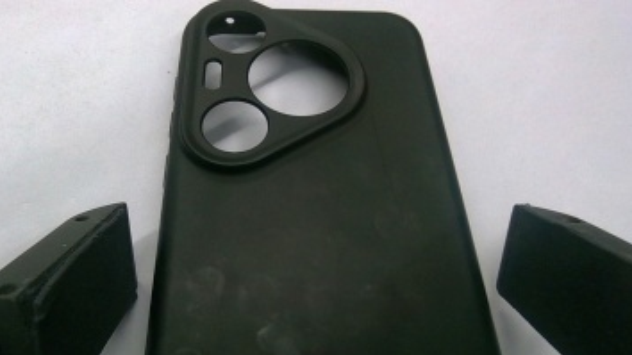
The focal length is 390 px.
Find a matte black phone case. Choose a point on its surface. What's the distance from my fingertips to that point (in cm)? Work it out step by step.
Where the fingertips would meet: at (309, 221), depth ~ 11.2 cm
Matte black phone case: at (320, 327), depth ~ 8.5 cm
Ahead = object depth - fingertip depth = 8.5 - 11.2 = -2.7 cm
Right of the fingertips ~ 0.0 cm
Down from the fingertips ~ 2.3 cm
Total distance = sqrt(ahead**2 + right**2 + down**2) = sqrt((-2.7)**2 + 0.0**2 + 2.3**2) = 3.5 cm
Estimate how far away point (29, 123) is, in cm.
11.7
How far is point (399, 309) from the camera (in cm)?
8.7
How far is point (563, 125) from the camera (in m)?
0.125
